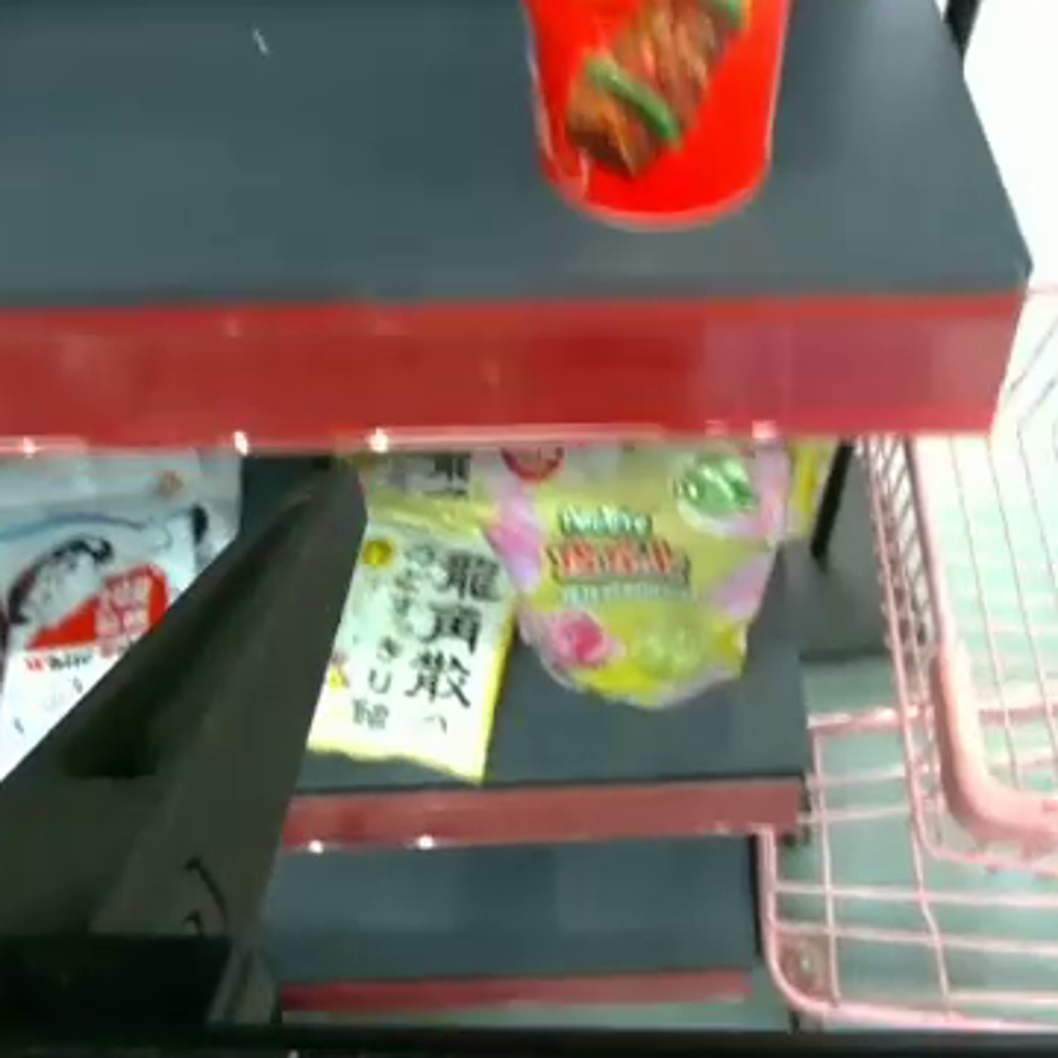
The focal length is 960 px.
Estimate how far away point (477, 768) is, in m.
0.608
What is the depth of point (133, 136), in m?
0.274
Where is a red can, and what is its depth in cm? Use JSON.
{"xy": [653, 69], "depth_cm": 21.7}
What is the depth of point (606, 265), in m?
0.247
